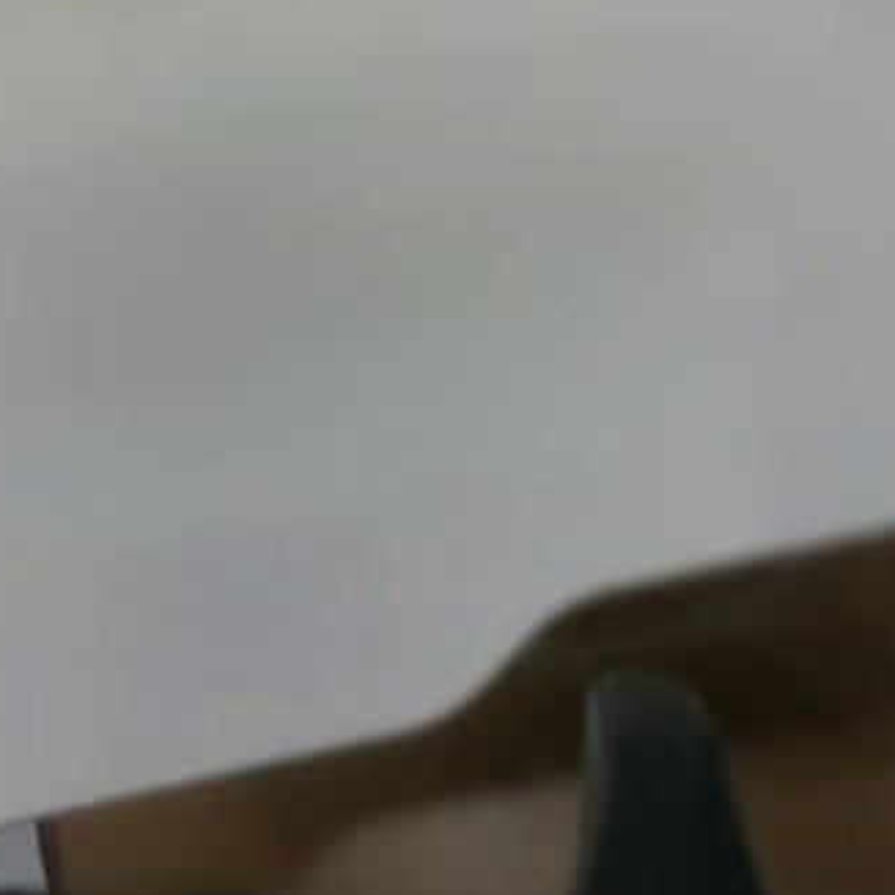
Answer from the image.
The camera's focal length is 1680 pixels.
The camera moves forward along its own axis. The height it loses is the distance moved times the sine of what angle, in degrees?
77
